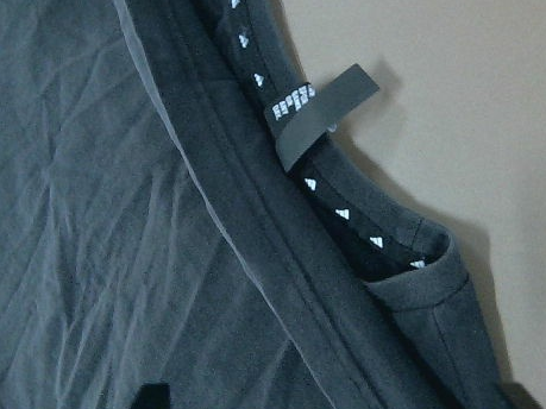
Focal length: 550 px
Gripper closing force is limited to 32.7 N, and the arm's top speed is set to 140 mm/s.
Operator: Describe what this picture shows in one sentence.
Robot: A dark blue-grey garment lies on a pale surface, with its edge showing a tag and a band dotted with small white triangles.
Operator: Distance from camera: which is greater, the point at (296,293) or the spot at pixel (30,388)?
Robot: spot at pixel (30,388)
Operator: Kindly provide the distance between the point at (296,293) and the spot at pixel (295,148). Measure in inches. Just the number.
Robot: 2.4
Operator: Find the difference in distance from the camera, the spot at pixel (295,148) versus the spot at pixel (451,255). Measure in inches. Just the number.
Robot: 1.4
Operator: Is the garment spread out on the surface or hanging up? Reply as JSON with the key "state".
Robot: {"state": "spread out on the surface"}
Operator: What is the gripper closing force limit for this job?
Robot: 32.7 N
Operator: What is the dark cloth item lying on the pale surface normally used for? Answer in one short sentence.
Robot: It is a piece of clothing, normally worn on the body.
